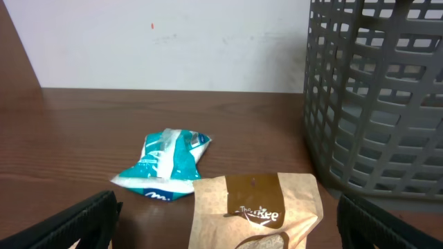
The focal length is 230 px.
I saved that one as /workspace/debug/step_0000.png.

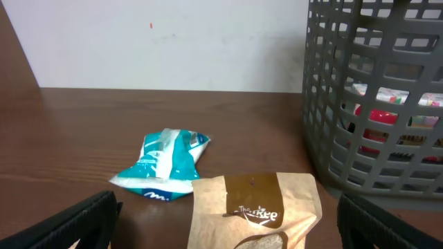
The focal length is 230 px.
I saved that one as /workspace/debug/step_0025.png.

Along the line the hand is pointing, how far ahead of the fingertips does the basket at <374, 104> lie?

Roughly 0.121 m

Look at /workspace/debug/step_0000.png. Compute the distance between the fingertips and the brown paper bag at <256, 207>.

Roughly 0.184 m

